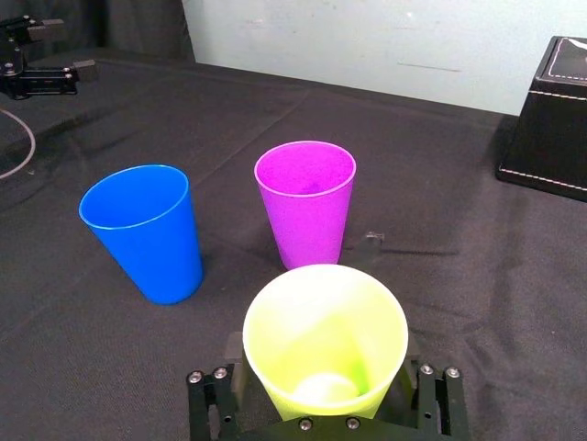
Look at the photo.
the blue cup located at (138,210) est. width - 6 cm
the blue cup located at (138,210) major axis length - 9 cm
